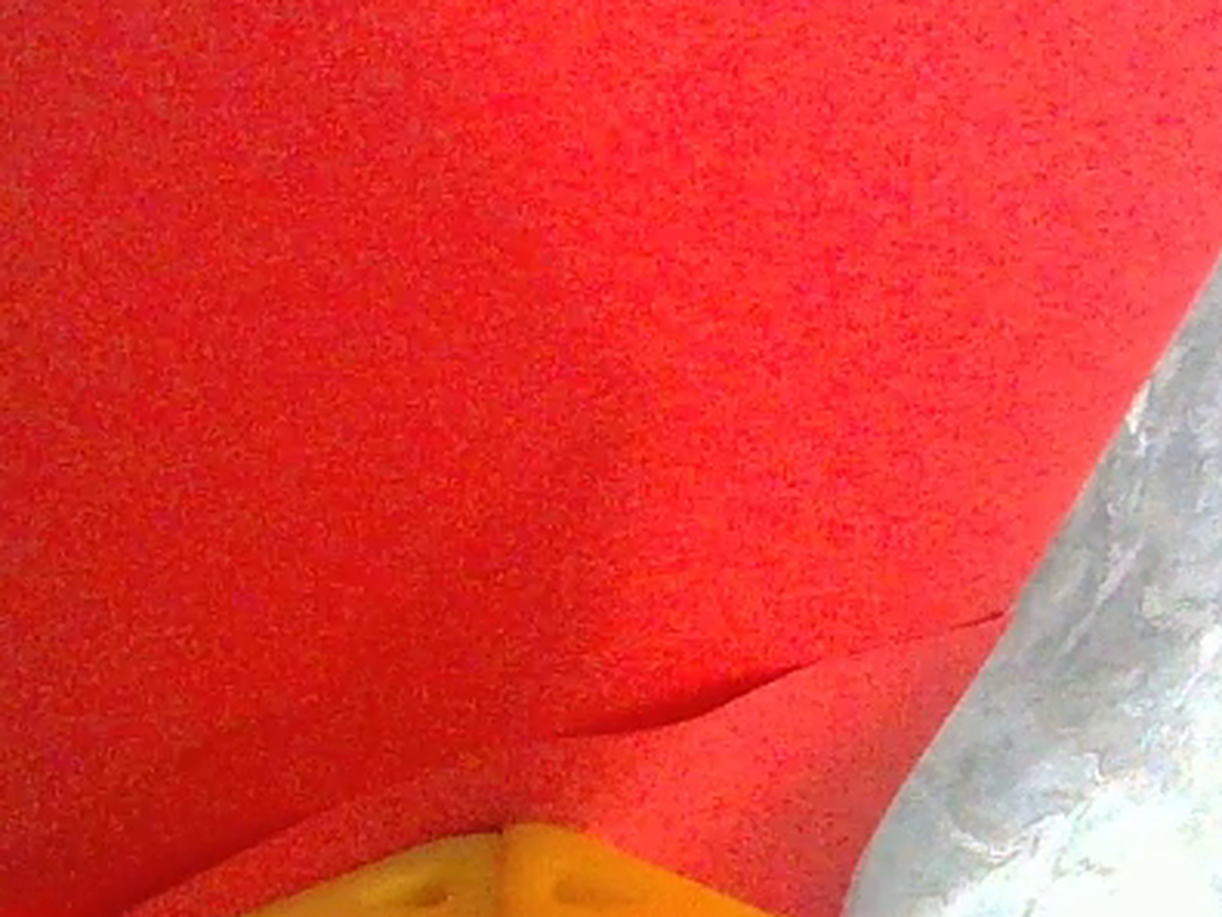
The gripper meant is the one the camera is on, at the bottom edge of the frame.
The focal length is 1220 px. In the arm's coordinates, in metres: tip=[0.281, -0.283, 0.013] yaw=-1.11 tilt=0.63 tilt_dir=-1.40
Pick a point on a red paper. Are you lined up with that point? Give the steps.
Red paper: pixel (587, 192)
Where the gripper would land, going straight down: (477, 885)
Error right in the picture: about 0.007 m
Error up in the picture: about 0.056 m
Picture right, in the arm's axes = (cos(yaw), sin(yaw)) = (cos(-1.11), sin(-1.11)) = (0.445, -0.896)
Picture up, in the arm's axes = (-sin(yaw), cos(yaw)) = (0.896, 0.445)
Move = error right * picture right + error up * picture up = 0.007 * (0.445, -0.896) + 0.056 * (0.896, 0.445) = (0.053, 0.019) m
Target = tip + move = (0.281, -0.283) + (0.053, 0.019) = (0.334, -0.264) m
Length of the move = sqrt(0.053^2 + 0.019^2) = 0.056 m
Lined up (within 0.02 m)? 0.056 >= 0.02, so no
